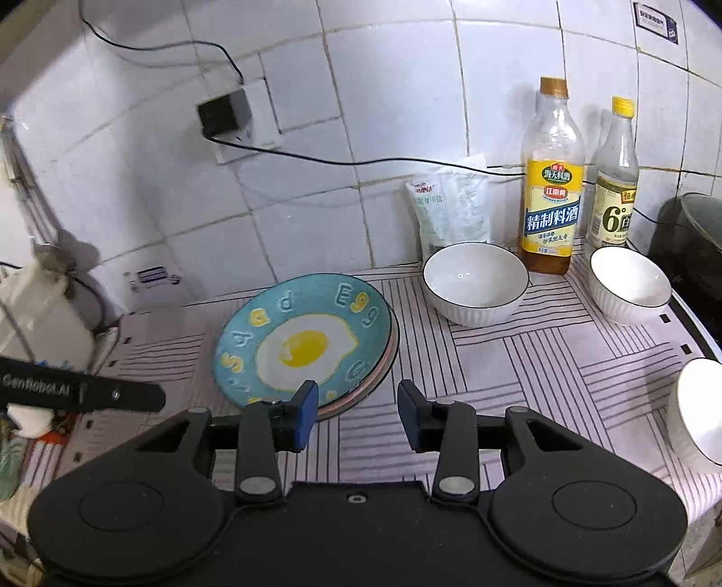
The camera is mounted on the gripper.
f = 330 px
Q: What's the depth to the spot at pixel (595, 422)? Reply in plain English.
A: About 24.3 cm from the camera.
Q: Which of the two, the spot at pixel (262, 309) or the spot at pixel (541, 195), is further from the camera? Reply in plain English.
A: The spot at pixel (262, 309) is farther.
Q: Tell me the distance from the camera to the spot at pixel (485, 335). Reply in plain English.
A: 34.9 cm.
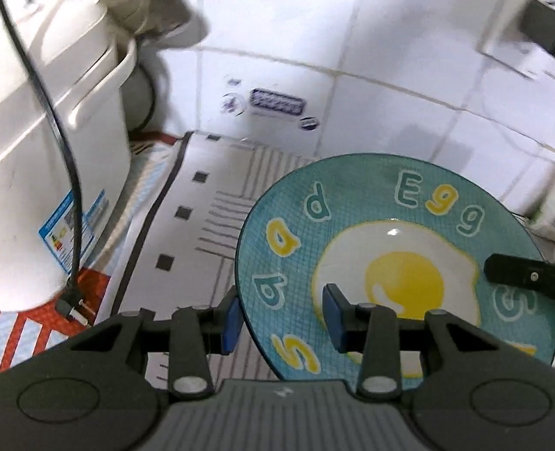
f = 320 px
Q: What's the depth to the spot at pixel (17, 242)? Reply in plain English.
A: About 14.8 cm from the camera.
Q: Which of the two, the spot at pixel (268, 273) or the spot at pixel (364, 133), is further from the camera? Reply in plain English.
A: The spot at pixel (364, 133) is farther.
Q: Tell me the distance from the camera to the spot at pixel (524, 266). Reply in plain English.
A: 16.0 cm.
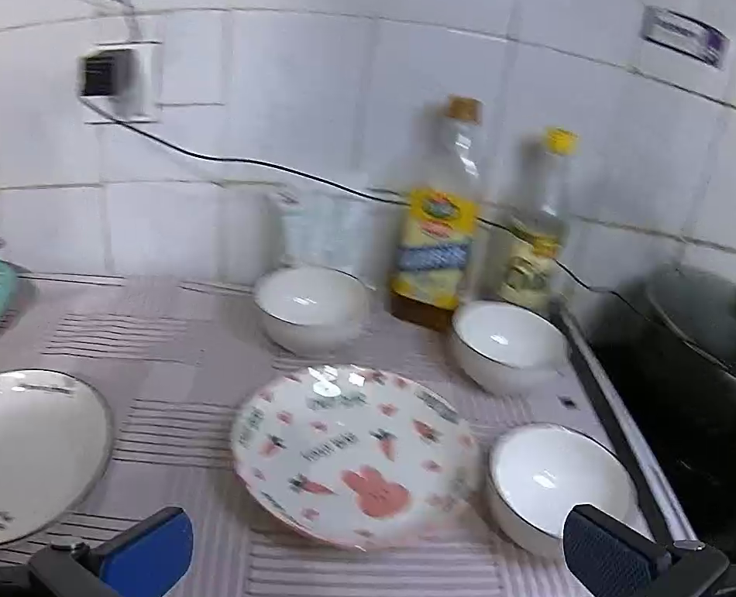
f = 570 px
Q: What's the depth to the spot at pixel (495, 127)? Reply in plain English.
A: About 60.5 cm from the camera.
Q: Which of the two, the spot at pixel (396, 354) or the spot at pixel (410, 461), is further from the camera? Reply in plain English.
A: The spot at pixel (396, 354) is farther.
Q: Tell me the distance from the camera to the spot at pixel (536, 262). Reply in plain English.
A: 60.9 cm.
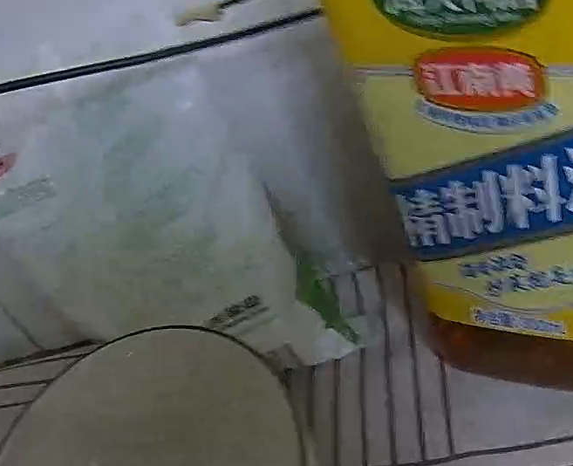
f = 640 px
Q: What's the depth to the spot at pixel (559, 256)? Reply in plain English.
A: About 16.0 cm from the camera.
Q: Tell me the distance from the camera to the spot at pixel (229, 2). Reply in plain English.
A: 19.9 cm.
